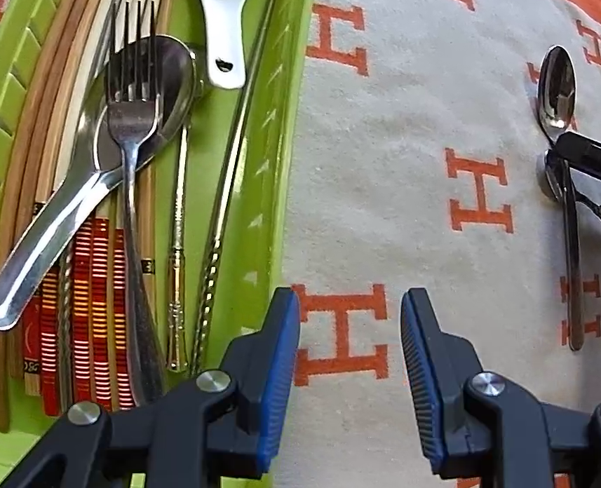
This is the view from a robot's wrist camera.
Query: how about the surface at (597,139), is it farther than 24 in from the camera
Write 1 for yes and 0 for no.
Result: 0
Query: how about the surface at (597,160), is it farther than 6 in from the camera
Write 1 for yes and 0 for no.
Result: 1
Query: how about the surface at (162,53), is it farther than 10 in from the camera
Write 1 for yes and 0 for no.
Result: 0
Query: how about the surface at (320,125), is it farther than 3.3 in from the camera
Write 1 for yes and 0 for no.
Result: 1
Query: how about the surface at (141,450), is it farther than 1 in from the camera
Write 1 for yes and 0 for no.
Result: 1
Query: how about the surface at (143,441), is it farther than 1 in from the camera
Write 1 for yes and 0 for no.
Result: 1
